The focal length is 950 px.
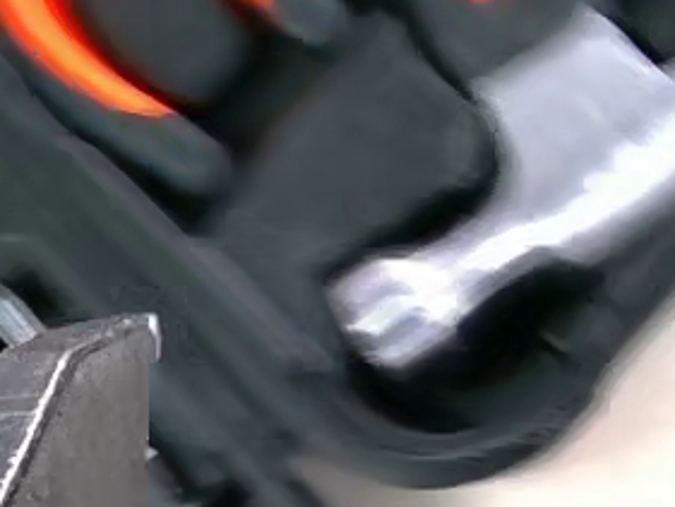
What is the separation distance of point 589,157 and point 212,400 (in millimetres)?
78

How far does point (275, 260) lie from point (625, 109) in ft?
0.218

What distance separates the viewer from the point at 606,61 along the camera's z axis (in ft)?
0.520

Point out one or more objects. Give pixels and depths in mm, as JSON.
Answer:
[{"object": "hammer", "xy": [620, 181], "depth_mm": 152}]

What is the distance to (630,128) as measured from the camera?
154 millimetres

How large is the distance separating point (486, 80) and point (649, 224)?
37mm

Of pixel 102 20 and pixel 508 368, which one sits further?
pixel 102 20

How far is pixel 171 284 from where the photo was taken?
179 millimetres

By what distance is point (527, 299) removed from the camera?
0.518 ft

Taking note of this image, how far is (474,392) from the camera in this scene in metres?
0.160

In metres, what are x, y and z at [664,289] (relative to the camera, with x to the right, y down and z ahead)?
(0.053, 0.006, 0.151)

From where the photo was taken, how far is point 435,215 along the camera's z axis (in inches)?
6.52

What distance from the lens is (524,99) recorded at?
0.528ft

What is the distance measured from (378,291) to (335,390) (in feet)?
0.063

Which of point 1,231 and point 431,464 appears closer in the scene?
point 431,464

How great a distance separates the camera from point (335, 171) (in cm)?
17.4

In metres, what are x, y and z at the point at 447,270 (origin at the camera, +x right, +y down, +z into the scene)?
(0.018, 0.003, 0.157)

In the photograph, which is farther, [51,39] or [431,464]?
[51,39]
